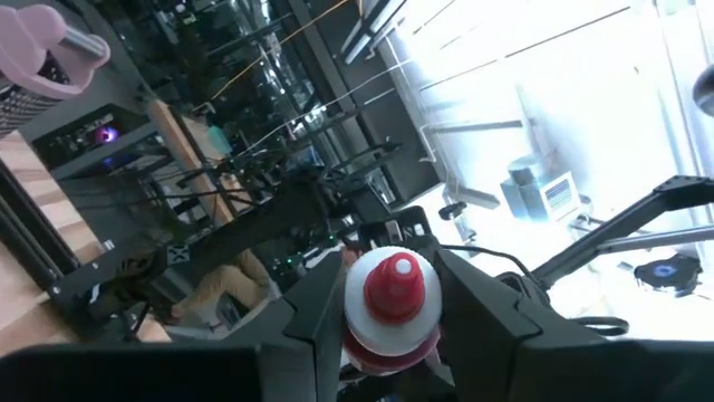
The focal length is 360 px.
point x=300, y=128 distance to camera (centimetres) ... 438
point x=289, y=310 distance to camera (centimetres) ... 7
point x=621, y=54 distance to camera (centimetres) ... 203
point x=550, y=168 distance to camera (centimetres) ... 291
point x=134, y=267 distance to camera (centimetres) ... 52
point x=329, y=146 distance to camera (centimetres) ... 448
